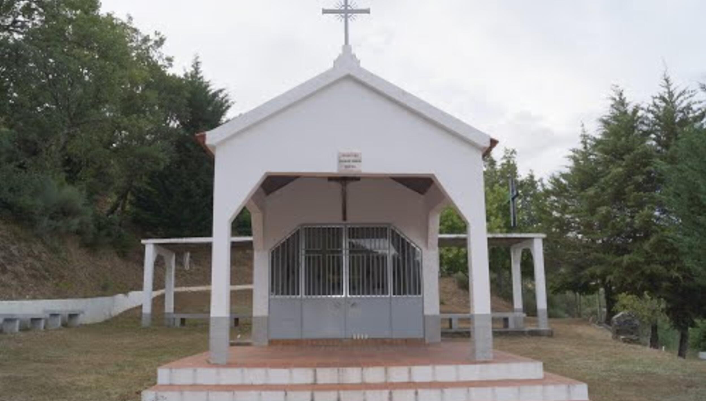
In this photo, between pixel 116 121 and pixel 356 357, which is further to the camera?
pixel 116 121

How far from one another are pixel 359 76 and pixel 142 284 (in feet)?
67.1

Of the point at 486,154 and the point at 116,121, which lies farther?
the point at 116,121

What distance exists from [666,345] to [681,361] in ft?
62.3

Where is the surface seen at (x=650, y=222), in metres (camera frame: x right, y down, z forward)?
(10.94, 0.82, 22.09)

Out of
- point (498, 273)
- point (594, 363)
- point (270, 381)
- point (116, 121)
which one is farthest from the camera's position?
point (498, 273)

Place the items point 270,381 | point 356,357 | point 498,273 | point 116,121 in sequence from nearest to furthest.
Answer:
point 270,381, point 356,357, point 116,121, point 498,273

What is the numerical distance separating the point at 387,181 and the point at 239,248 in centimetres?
1019

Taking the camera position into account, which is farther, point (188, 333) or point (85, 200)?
point (85, 200)

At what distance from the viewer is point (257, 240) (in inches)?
465

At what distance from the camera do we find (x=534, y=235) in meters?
18.0

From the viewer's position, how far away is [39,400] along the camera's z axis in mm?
7750

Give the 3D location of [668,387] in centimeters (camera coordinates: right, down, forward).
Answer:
(499, 296, 952)

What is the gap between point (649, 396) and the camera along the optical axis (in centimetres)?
872

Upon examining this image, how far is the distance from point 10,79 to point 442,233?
60.1 feet

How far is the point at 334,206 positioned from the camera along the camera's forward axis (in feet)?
39.8

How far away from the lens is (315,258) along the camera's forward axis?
11930 millimetres

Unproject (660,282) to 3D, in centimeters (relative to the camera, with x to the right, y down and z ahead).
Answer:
(1100, 291, 2147)

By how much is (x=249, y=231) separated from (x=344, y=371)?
2448 centimetres

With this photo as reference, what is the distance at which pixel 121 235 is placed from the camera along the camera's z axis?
89.3 feet

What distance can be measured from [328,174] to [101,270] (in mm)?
18609

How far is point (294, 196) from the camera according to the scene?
39.4 feet

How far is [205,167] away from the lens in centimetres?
3000
